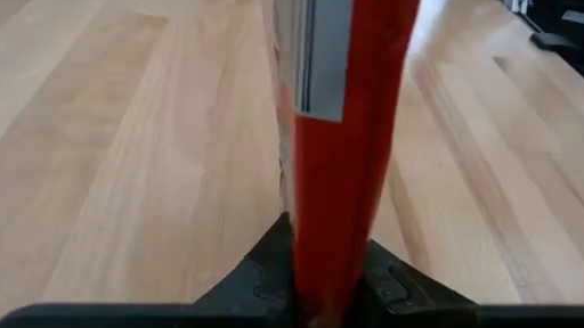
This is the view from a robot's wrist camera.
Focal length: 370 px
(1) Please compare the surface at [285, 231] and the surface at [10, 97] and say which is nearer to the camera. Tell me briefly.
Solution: Going with the surface at [285, 231].
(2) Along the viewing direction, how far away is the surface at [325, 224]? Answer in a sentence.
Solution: Its depth is about 2.3 inches.
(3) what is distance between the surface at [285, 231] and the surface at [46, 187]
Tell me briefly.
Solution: Somewhere around 4.6 inches.
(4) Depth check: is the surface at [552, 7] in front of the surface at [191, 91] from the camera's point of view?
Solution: No.
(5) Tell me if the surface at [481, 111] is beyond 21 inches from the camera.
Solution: No.
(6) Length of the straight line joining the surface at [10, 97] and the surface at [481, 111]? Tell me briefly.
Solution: Around 11.5 inches.
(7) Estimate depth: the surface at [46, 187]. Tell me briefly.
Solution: Estimated at 5.8 inches.
